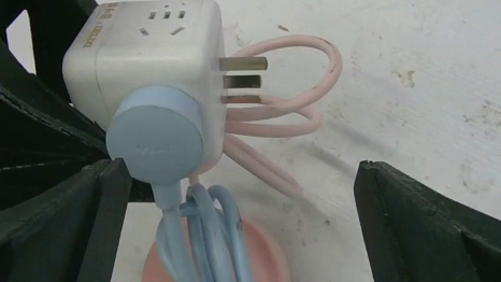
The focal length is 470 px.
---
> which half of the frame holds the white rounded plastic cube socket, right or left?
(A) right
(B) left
(B) left
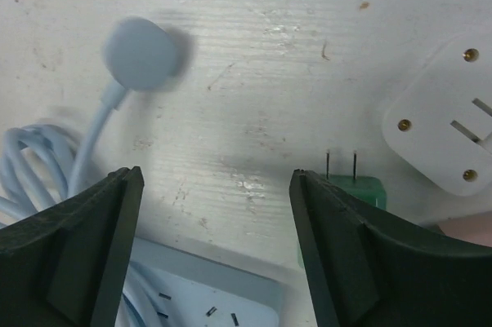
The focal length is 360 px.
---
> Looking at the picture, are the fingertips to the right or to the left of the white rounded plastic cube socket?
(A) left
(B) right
(A) left
